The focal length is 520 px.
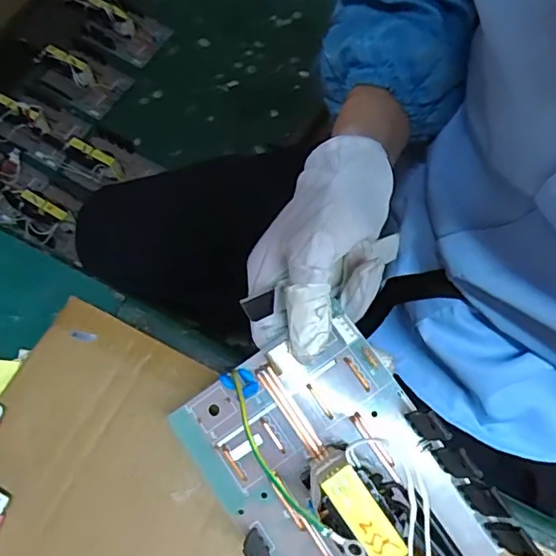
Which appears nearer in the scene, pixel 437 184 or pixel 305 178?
pixel 305 178

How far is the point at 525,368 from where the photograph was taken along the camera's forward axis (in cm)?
37.2

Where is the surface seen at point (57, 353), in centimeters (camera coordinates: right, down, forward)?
(-13.7, 4.7, 32.4)

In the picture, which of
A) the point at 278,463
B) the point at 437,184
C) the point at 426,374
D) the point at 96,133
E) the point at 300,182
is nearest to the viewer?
the point at 278,463

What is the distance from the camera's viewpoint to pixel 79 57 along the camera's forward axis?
1003mm

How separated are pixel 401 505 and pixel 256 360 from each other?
0.333ft

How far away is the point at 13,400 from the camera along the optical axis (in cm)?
31.7

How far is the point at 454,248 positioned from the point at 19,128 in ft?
2.97

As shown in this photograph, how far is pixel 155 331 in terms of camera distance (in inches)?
13.28

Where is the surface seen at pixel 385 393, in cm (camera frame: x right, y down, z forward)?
(5.8, 6.2, 28.4)

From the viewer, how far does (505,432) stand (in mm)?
404

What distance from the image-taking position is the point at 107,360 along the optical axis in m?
0.32

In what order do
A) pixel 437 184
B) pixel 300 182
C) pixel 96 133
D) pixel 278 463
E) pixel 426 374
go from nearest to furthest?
pixel 278 463 → pixel 300 182 → pixel 437 184 → pixel 426 374 → pixel 96 133

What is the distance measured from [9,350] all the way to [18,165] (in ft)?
2.37

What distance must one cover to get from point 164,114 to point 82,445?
82.0 cm

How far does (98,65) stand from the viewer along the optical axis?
1.03 m

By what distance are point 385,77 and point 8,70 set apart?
0.94 meters

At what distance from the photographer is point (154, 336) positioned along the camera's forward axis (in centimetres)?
33.3

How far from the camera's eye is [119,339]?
0.33m

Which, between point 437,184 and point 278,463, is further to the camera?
point 437,184

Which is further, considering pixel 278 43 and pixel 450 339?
pixel 278 43

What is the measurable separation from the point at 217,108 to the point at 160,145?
5.22 inches

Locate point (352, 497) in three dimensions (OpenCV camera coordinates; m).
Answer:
(0.032, 0.094, 0.227)
